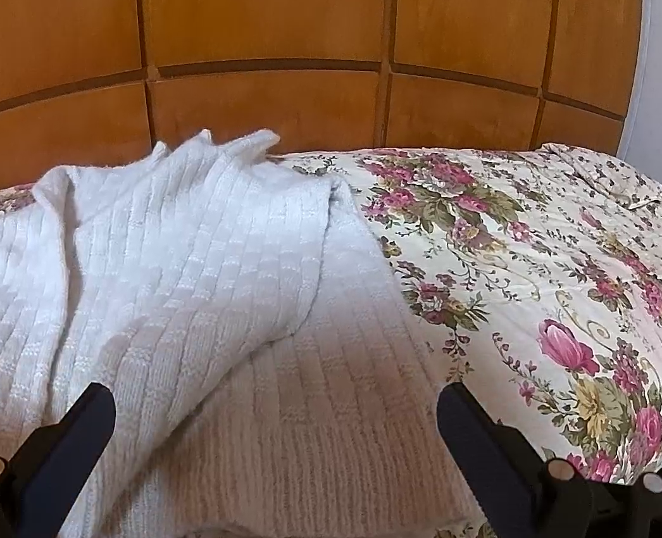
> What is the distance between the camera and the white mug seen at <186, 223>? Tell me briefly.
I'd need a view that shows the white mug, and this one doesn't.
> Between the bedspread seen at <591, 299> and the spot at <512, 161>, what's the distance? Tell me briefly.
Around 14.6 inches, point to point.
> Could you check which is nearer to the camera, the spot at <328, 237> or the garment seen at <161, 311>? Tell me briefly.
Closer: the garment seen at <161, 311>
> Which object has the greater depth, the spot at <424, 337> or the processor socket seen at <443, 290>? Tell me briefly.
I can't spot any processor socket.
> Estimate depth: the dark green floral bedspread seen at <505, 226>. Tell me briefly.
No dark green floral bedspread in view, so I can't say.
